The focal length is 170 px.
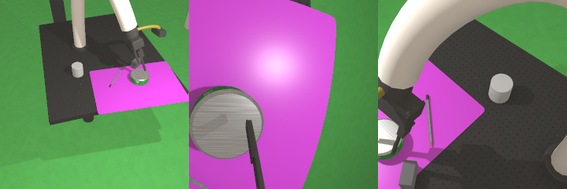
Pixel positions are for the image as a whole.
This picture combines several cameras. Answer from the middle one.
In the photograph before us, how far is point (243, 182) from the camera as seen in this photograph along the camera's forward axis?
0.771 ft

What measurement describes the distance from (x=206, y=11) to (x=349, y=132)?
146.7 centimetres

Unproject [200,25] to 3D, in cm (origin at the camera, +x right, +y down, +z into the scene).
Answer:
(-9.4, -8.2, 16.8)

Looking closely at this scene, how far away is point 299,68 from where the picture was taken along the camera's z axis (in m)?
0.241

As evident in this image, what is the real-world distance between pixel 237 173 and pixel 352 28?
132.8cm

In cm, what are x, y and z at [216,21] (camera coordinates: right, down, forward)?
(-7.6, -8.8, 17.6)

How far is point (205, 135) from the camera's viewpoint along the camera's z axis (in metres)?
0.161

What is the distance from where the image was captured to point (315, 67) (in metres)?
0.254

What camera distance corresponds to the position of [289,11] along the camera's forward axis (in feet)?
0.721

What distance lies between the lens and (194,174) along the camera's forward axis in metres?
0.197

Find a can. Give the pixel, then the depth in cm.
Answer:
(224, 122), 16.8 cm

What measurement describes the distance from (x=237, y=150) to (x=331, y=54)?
0.660 ft

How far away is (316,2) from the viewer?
40.32 inches

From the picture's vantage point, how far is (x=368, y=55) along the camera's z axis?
135.7 cm

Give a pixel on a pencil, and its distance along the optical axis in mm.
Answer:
(196, 182), 194 mm
